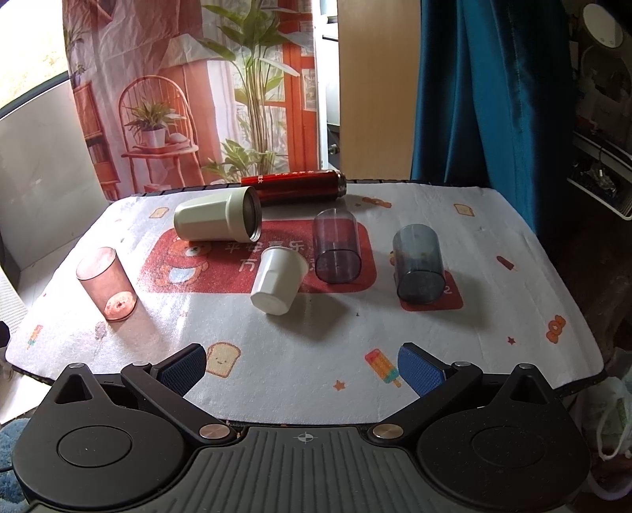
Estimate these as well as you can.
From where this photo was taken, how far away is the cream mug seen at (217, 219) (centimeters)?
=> 42.3 cm
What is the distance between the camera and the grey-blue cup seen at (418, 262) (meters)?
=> 0.336 m
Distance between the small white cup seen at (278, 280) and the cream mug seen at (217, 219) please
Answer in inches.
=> 6.3 in
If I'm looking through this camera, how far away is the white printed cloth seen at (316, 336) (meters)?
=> 0.339 m
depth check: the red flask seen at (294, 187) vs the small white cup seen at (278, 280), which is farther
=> The red flask
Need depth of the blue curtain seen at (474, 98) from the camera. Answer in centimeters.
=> 45.5 cm
